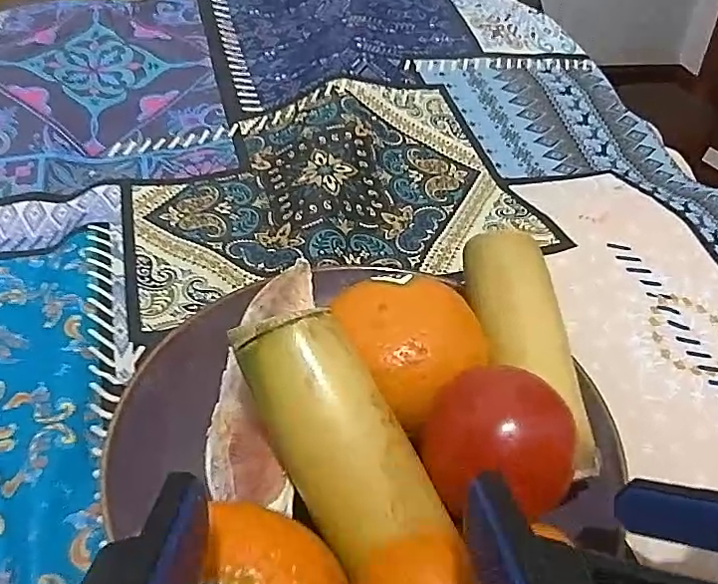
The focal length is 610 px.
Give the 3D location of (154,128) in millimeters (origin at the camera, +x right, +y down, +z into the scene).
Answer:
(-139, -114, 396)

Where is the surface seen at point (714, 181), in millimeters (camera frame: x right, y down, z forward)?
(1030, -332, 1544)

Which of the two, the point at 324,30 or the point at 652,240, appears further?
the point at 324,30

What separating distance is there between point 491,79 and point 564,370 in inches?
12.20

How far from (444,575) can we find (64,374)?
0.557ft

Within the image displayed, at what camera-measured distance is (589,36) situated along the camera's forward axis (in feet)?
5.576

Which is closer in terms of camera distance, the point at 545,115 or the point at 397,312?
the point at 397,312

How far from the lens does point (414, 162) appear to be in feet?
1.266

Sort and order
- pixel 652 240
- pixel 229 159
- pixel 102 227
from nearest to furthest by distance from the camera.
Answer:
pixel 102 227, pixel 652 240, pixel 229 159

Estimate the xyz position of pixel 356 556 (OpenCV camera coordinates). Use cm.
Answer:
(-0.1, 7.5, 16.2)

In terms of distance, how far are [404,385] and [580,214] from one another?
0.207m

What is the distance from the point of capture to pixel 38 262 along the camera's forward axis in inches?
11.61

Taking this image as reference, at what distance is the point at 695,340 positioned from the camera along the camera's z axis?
11.34 inches

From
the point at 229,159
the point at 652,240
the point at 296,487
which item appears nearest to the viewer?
the point at 296,487

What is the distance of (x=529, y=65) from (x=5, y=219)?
0.413 m

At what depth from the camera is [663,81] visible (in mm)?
1979

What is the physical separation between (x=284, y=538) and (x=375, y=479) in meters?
0.036

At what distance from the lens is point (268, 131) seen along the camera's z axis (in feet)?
1.289

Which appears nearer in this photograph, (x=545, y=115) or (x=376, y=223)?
(x=376, y=223)

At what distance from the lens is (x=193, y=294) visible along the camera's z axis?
291mm

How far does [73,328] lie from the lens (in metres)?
0.248

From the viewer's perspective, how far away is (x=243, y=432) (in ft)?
0.673

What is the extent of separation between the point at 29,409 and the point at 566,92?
44.0 centimetres
